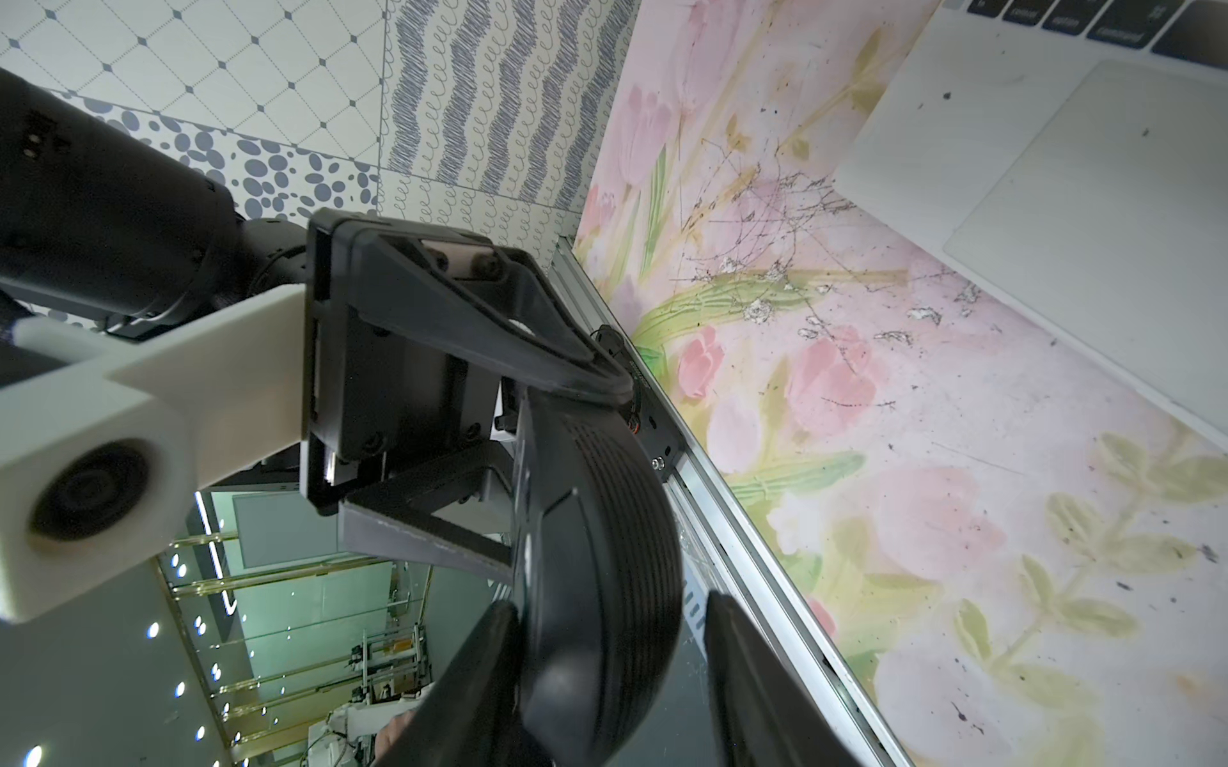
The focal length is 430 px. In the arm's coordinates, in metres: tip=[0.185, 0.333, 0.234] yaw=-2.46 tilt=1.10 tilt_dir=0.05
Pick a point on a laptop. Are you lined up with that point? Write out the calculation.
Laptop: pixel (1038, 155)
Where the gripper would land if lowered straight down: (994, 510)
Gap right in the image ≈ 0.029 m
Gap up in the image ≈ 0.154 m
Image right, in the arm's axes = (cos(yaw), sin(yaw)) = (cos(-2.46), sin(-2.46)) = (-0.777, -0.630)
Image up, in the arm's axes = (-sin(yaw), cos(yaw)) = (0.630, -0.777)
Move = gap right · image right + gap up · image up = 0.029 · (-0.777, -0.630) + 0.154 · (0.630, -0.777) = (0.074, -0.138) m
Target = tip + move = (0.185, 0.333) + (0.074, -0.138) = (0.259, 0.195) m
Length of the move = √(0.074² + (-0.138)²) = 0.157 m
Lined up (within 0.02 m)? 0.157 ≥ 0.02, so no
